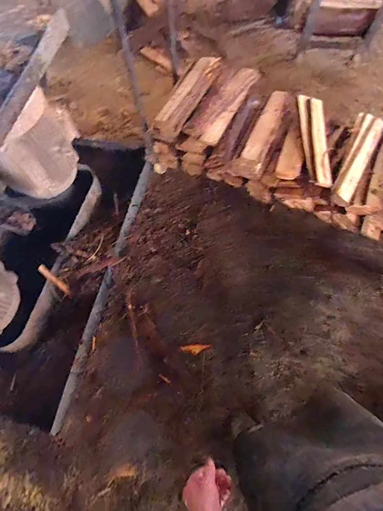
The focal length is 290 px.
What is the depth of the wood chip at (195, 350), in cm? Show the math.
Endpoints: (179, 349), (211, 346)
True size ≈ 14.8 cm
Apparent size = √((211 - 179)² + (349 - 346)²) = 32 px
Distance = focal length · true size / apparent size = 290 · 14.8 / 32 = 134.1 cm
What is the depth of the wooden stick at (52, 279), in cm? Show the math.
Endpoints: (38, 266), (70, 293)
True size ≈ 19.1 cm
Apparent size = √((70 - 38)² + (293 - 266)²) = 42 px
Distance = focal length · true size / apparent size = 290 · 19.1 / 42 = 131.9 cm
